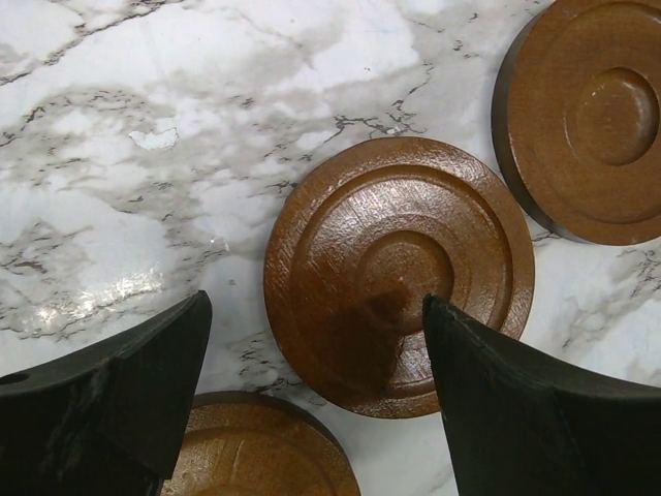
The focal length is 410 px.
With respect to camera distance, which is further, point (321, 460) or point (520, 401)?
point (321, 460)

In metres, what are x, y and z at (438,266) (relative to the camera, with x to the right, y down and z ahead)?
(0.041, 0.005, 0.159)

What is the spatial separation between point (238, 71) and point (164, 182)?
0.049m

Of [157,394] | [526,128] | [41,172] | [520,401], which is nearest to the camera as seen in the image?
[520,401]

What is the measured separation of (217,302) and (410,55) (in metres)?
0.123

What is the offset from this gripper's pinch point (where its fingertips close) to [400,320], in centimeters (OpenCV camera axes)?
(3.3, 0.8, 1.0)

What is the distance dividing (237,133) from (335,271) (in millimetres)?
63

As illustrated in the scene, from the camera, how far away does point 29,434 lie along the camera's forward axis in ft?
0.198

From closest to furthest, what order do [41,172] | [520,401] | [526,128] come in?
1. [520,401]
2. [41,172]
3. [526,128]

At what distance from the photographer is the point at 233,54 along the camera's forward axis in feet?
0.487

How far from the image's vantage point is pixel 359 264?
155 mm

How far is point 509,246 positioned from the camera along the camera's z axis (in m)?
0.162

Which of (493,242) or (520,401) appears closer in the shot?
(520,401)

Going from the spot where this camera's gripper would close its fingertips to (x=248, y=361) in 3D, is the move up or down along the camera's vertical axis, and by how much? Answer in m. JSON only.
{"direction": "down", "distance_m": 0.024}

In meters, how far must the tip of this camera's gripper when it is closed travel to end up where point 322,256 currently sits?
0.018

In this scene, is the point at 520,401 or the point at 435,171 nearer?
the point at 520,401

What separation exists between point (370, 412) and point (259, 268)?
0.071 m

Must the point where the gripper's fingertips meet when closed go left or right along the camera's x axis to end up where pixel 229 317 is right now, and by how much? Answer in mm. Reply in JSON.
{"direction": "left", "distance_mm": 34}

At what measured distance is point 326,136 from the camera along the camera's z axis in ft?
0.514

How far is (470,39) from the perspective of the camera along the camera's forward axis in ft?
0.537

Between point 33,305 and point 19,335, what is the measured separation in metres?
0.012

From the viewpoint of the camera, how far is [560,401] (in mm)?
61

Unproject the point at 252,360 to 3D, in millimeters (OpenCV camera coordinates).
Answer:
(-32, 42, 159)

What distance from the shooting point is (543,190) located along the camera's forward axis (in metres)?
0.163

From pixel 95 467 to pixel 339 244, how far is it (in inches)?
3.94

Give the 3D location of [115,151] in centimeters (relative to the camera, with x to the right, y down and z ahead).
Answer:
(-7.8, -3.6, 14.4)

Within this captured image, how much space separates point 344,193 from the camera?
0.495 feet
